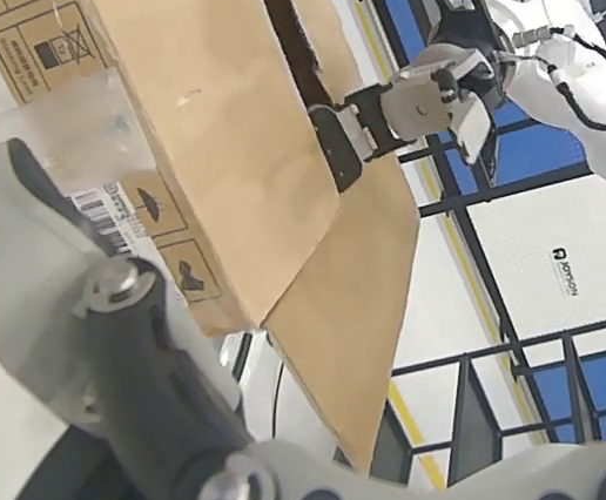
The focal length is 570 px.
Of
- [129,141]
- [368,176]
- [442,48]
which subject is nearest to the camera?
[129,141]

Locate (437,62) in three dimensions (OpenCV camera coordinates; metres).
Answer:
(0.086, -0.122, 0.355)

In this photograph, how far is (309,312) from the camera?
0.342 m

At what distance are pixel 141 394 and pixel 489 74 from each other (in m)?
0.306

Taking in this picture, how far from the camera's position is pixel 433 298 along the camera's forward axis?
3.040m

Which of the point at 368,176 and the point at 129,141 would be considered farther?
the point at 368,176

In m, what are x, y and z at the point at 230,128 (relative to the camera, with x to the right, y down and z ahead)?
(-0.038, -0.063, 0.302)

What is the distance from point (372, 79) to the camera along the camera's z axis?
3.052m

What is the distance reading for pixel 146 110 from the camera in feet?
0.833

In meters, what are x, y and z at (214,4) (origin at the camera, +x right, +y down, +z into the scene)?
(-0.050, -0.132, 0.303)

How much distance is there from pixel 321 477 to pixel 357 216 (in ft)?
1.210

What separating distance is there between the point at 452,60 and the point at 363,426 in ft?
0.762

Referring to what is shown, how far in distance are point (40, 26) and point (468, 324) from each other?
3327mm

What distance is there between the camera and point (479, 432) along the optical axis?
1.752 meters

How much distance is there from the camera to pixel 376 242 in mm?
454

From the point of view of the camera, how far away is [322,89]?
0.432 m

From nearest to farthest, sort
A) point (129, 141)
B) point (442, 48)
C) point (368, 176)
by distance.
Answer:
point (129, 141)
point (442, 48)
point (368, 176)

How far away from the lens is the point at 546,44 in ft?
1.265

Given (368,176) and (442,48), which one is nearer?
(442,48)

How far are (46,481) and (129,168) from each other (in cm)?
18.7

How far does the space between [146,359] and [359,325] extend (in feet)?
1.028

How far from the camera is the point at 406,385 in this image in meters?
2.495

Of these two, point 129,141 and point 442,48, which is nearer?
point 129,141
